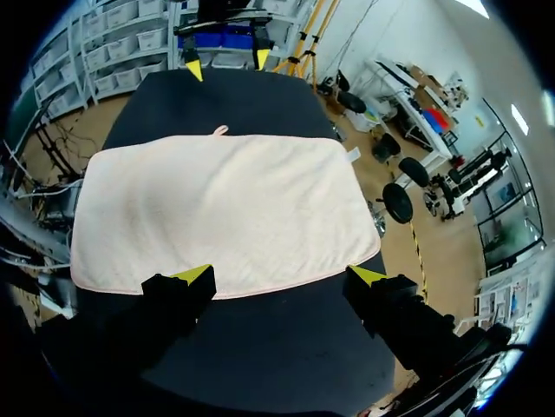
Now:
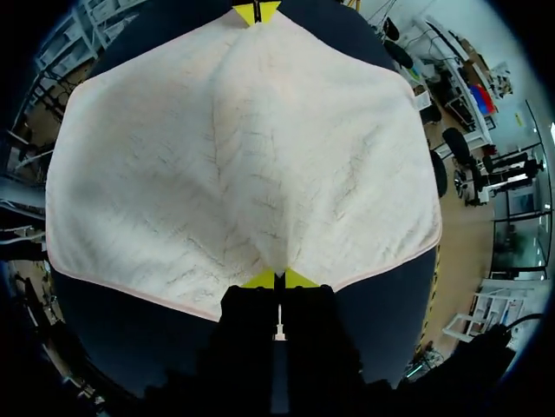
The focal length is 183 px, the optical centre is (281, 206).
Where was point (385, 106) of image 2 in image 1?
[321, 167]
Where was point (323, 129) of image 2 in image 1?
[277, 195]
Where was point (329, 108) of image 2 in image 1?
[280, 180]
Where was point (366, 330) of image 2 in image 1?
[334, 319]
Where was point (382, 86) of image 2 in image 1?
[319, 151]
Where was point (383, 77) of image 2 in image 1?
[317, 145]
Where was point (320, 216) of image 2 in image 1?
[281, 246]
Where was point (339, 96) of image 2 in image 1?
[286, 170]
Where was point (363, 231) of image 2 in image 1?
[311, 251]
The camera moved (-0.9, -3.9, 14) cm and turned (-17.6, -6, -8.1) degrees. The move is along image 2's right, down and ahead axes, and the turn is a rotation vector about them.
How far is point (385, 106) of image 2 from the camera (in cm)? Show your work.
Same point in image 1: (321, 167)
Lens distortion: too large to triangulate
Depth ≈ 22.9 cm
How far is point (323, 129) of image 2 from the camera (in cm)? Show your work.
Same point in image 1: (277, 195)
Lens distortion: too large to triangulate
Depth ≈ 19.9 cm
